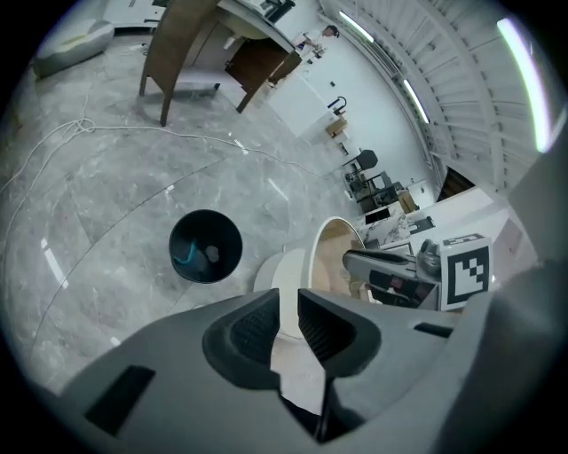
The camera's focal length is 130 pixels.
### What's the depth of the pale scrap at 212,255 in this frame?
0.52 metres, roughly.

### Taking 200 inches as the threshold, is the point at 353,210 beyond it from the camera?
no

